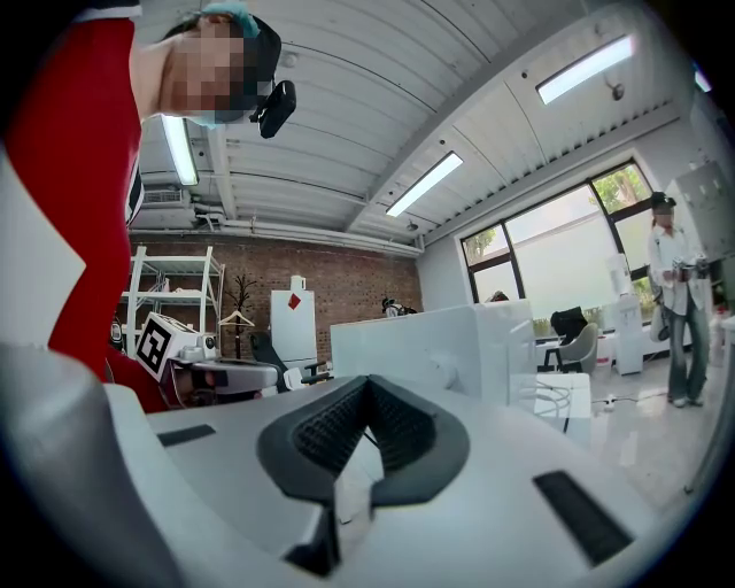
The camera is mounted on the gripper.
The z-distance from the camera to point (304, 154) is 5ft.
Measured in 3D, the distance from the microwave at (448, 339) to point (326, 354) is 9ft.
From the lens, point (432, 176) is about 5ft away.
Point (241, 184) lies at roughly 6ft from the camera.
